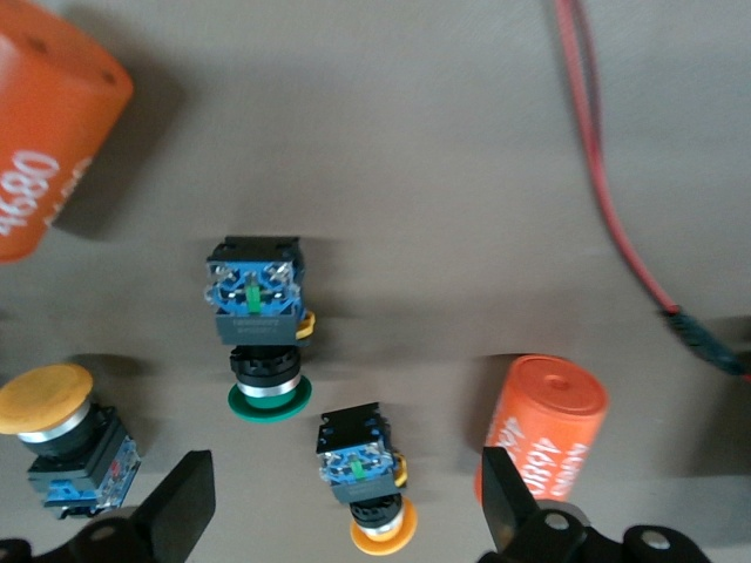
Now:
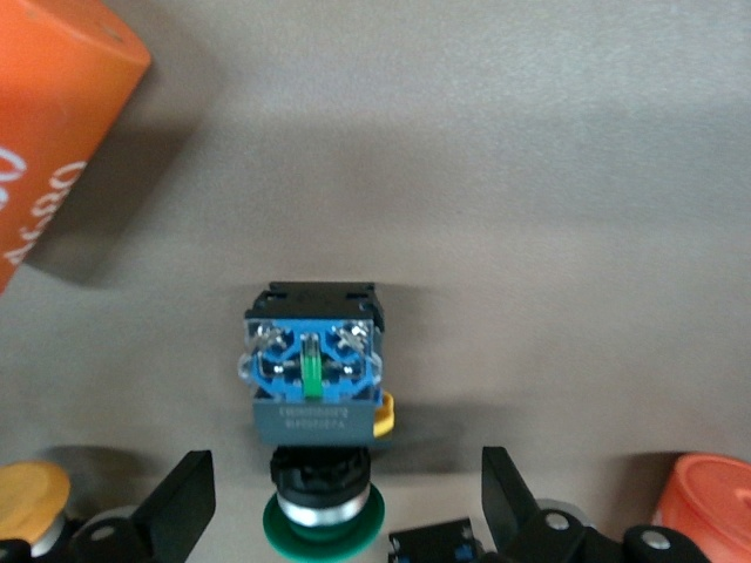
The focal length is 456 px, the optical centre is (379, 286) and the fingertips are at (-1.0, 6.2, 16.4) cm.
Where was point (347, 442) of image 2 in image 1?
[279, 342]
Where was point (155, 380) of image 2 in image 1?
[147, 306]
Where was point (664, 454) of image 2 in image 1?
[508, 355]
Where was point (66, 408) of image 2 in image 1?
[83, 327]
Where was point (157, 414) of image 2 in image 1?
[150, 329]
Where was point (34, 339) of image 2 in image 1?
[58, 278]
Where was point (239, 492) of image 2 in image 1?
[213, 386]
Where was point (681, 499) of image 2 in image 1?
[513, 382]
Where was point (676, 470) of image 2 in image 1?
[514, 364]
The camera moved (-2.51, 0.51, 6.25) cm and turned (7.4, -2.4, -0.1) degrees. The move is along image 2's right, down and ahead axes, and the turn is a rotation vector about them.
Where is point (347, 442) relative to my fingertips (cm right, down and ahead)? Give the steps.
In image 1: (279, 342)
Lens distortion: small
Corrected for the turn = (279, 342) rotated by (-7.4, 2.4, 0.1) degrees = (297, 402)
Disparity in x = 297 - 347 = -50 px
Pixels from centre = 297 - 379 = -82 px
Depth = (focal length · move right - pixels from centre · move ahead) / disparity = (456 · (-2.51) - (-82) · 6.25) / (-50) = (-1144.56 - (-512.5)) / (-50) = -632.06 / (-50) = 12.6 cm
Right of the camera = (x - centre x) · depth / focal length = (347 - 379) · 12.6 / 456 = -0.9 cm
Down from the camera = (y - centre y) · depth / focal length = (442 - 286) · 12.6 / 456 = 4.3 cm
Offset = (right, down, depth) - fingertips = (-0.9, 4.3, 12.6) - (-1.0, 6.2, 16.4) = (0.1, -1.9, -3.8) cm
If I closed now, would that point be between the fingertips? no
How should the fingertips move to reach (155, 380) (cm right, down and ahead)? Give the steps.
In image 1: (147, 306)
Lens distortion: small
Corrected for the turn = (147, 306) rotated by (-7.4, 2.4, 0.1) degrees = (167, 364)
Disparity in y = 364 - 380 = -16 px
Pixels from centre = 364 - 286 = 78 px
Depth = (focal length · move down - pixels from centre · move ahead) / disparity = (456 · 0.51 - 78 · 6.25) / (-16) = (232.56 - 487.5) / (-16) = -254.94 / (-16) = 15.9 cm
Right of the camera = (x - centre x) · depth / focal length = (155 - 379) · 15.9 / 456 = -7.8 cm
Down from the camera = (y - centre y) · depth / focal length = (380 - 286) · 15.9 / 456 = 3.3 cm
Offset = (right, down, depth) - fingertips = (-7.8, 3.3, 15.9) - (-1.0, 6.2, 16.4) = (-6.8, -2.9, -0.5) cm
If I closed now, would that point be between the fingertips? no
